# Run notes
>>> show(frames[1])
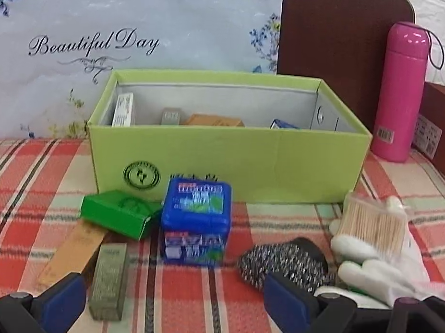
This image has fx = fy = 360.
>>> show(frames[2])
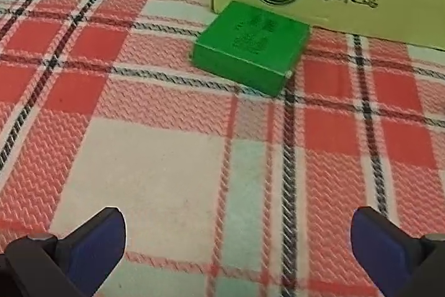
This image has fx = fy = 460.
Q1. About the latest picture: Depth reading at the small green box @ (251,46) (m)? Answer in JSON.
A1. {"result_m": 0.286}

